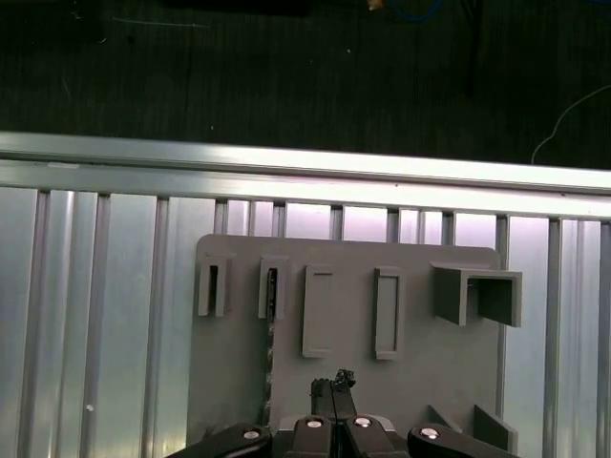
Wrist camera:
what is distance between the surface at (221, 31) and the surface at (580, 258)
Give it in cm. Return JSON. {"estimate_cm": 111.3}
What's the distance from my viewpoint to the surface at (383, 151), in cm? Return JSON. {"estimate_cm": 110.8}
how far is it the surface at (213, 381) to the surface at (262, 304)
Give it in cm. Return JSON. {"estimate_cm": 6.7}
